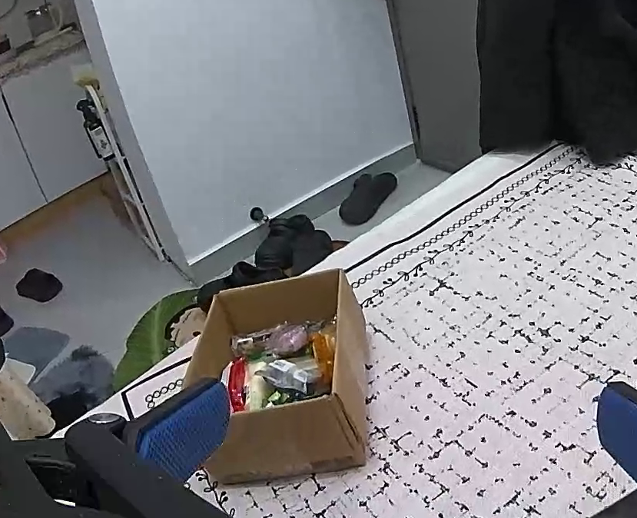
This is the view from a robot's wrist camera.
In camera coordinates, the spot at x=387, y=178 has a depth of 1840 millimetres.
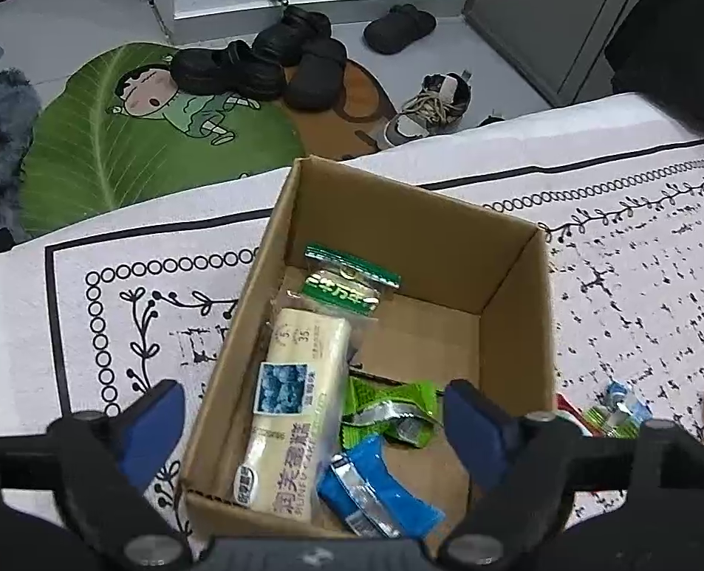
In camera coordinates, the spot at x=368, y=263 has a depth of 348 millimetres.
